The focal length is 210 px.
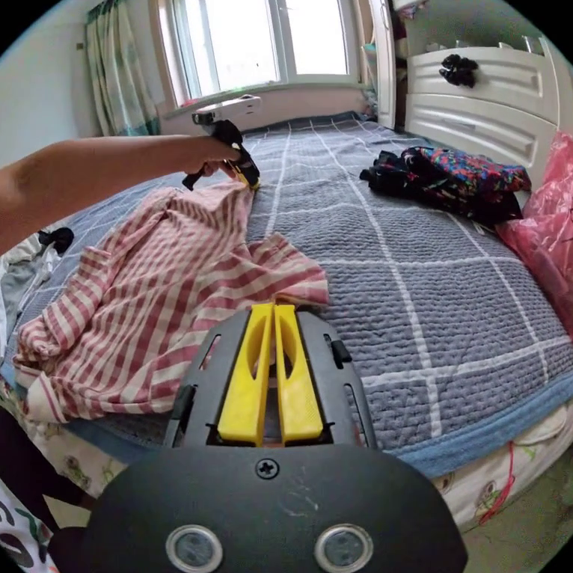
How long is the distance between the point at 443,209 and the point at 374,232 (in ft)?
0.667

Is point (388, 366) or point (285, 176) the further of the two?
point (285, 176)

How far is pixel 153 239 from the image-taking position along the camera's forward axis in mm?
389

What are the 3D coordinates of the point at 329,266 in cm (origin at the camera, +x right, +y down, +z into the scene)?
(5.3, -2.5, 25.7)

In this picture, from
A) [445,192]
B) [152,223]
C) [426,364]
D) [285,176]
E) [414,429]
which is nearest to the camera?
[414,429]

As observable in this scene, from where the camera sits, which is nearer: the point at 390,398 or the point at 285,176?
the point at 390,398

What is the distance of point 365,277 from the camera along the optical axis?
9.46 inches

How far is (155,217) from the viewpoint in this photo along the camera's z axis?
42.5 cm

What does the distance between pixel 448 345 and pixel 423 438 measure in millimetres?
94

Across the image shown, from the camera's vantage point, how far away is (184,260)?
1.015 ft

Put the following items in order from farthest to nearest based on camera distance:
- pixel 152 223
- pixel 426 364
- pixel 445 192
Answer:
pixel 152 223 > pixel 445 192 > pixel 426 364

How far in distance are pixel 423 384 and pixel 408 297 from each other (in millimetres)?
100

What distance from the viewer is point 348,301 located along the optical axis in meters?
0.217

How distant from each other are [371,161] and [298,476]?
30.49 inches

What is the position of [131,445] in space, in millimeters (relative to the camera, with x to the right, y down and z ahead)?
(-145, 142, 124)

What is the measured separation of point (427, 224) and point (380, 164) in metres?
0.187

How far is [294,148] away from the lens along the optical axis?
2.646 ft

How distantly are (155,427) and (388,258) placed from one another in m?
0.324

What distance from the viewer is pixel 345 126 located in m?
1.272

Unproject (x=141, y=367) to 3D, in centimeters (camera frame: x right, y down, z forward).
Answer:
(-15.3, 8.2, 17.7)

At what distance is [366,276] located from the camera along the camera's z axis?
241 millimetres

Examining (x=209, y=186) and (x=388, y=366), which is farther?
(x=209, y=186)

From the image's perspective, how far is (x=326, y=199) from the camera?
39.4 centimetres
